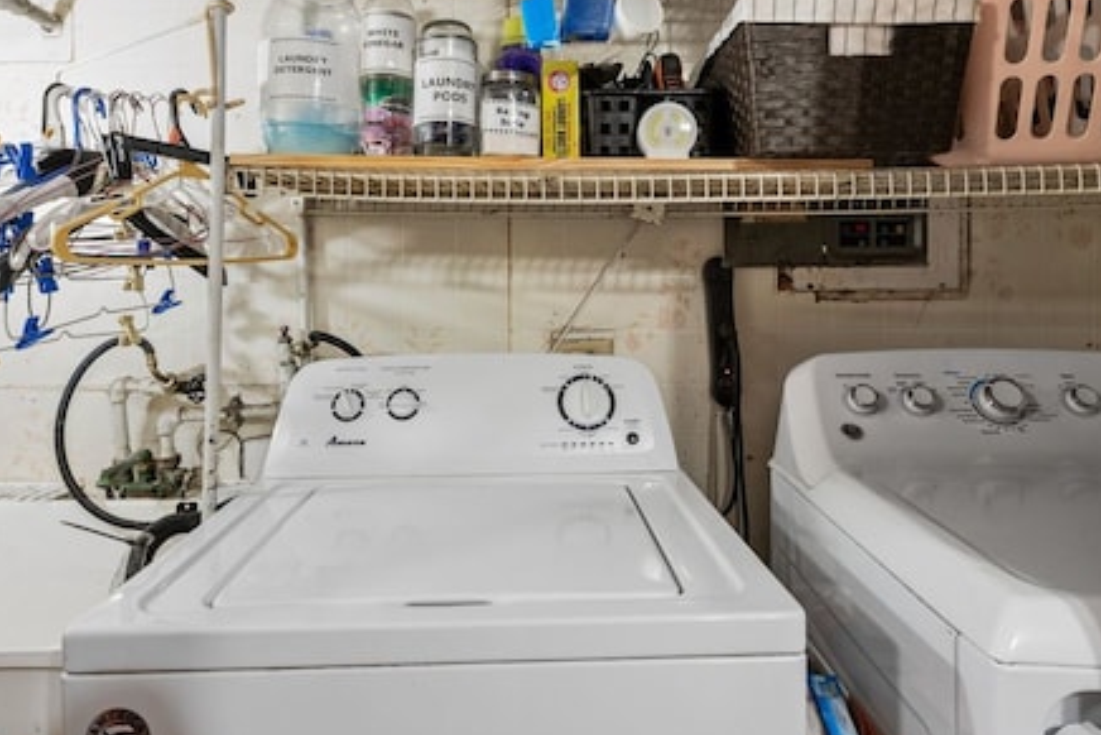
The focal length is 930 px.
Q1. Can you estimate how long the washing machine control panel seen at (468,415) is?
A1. 0.59m

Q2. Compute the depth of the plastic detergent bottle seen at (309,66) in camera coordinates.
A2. 1.36m

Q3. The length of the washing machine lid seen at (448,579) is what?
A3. 0.73m

